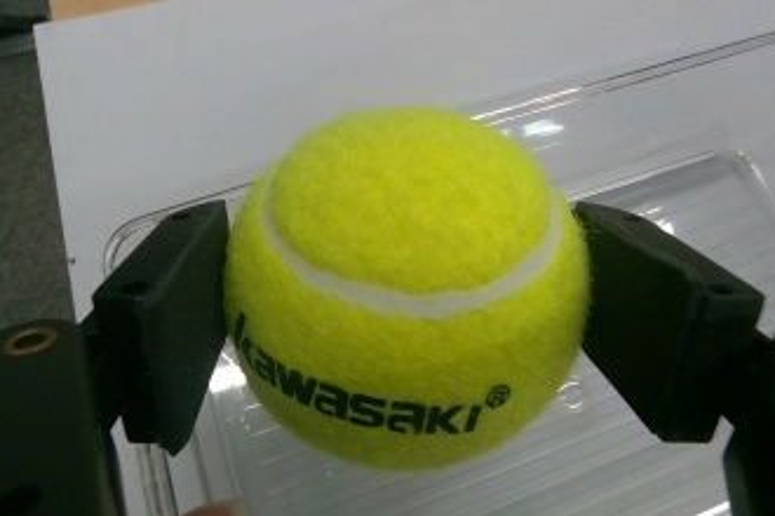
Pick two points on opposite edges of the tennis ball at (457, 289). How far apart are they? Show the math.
Real span ~ 6.7 cm
Edges: (226, 289), (588, 289)
Span in the image = 588 - 226 = 362 px
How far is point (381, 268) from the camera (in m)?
0.081
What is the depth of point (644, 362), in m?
0.087
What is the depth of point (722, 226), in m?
0.218
